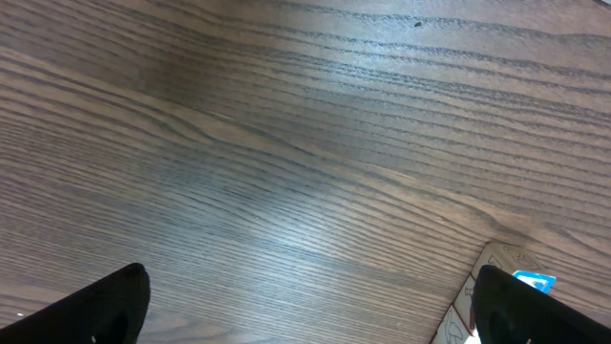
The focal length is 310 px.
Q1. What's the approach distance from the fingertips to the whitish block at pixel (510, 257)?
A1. 8.7 cm

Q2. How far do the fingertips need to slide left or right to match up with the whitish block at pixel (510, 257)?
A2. 13.5 cm right

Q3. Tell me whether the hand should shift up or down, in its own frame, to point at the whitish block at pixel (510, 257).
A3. down

